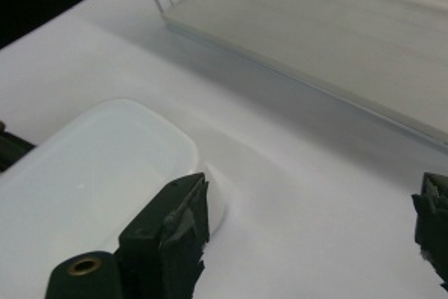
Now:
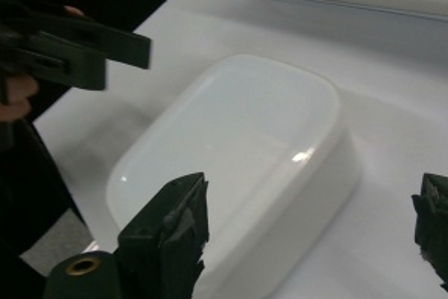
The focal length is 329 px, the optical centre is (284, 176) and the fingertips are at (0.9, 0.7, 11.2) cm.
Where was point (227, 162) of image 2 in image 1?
[103, 200]
